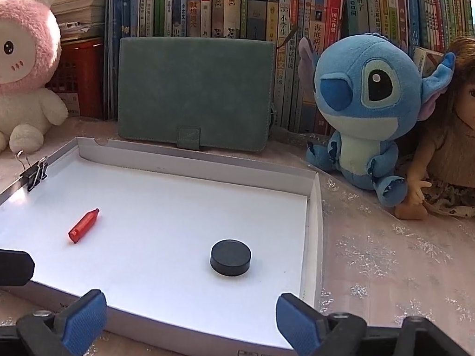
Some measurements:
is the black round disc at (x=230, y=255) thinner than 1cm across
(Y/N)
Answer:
N
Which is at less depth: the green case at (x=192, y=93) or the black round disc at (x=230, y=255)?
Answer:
black round disc
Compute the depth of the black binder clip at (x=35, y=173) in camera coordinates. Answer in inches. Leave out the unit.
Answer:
13.8
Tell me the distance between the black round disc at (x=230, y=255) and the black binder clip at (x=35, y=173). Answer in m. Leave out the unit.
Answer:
0.229
